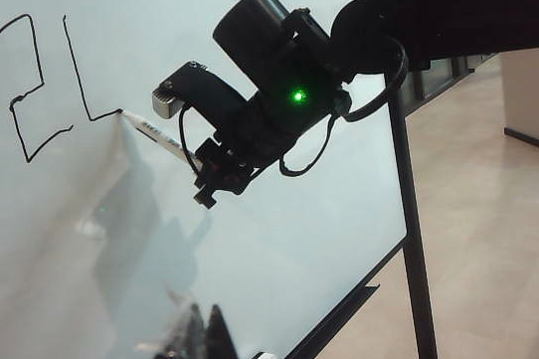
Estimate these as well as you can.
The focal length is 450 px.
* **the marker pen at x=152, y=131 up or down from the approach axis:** down
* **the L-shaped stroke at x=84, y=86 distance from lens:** 18.9 in
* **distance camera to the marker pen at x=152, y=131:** 20.8 in
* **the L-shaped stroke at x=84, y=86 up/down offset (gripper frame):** down: 4.0 in
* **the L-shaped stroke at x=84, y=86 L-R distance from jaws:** left: 6.5 in
